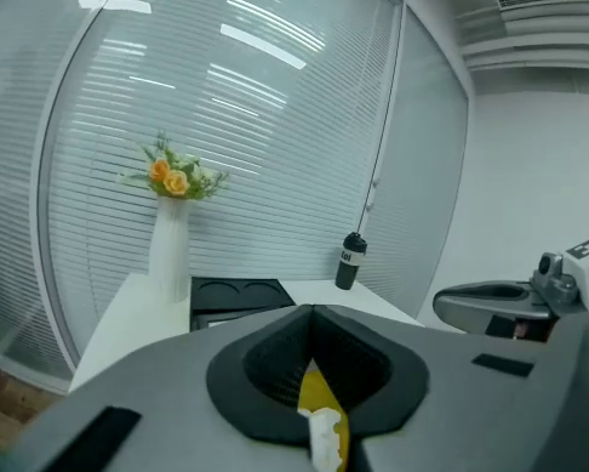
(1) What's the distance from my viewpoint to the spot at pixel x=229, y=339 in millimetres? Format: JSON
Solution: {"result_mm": 68}
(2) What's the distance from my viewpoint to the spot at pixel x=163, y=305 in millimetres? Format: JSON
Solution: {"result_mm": 355}
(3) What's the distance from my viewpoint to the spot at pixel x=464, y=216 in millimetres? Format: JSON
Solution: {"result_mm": 1082}
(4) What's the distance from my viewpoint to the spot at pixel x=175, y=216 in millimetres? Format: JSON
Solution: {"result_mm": 339}
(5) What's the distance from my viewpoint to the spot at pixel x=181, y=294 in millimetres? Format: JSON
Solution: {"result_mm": 387}
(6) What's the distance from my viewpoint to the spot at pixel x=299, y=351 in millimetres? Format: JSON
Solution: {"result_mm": 93}
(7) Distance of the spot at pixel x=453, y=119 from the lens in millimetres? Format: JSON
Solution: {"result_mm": 881}
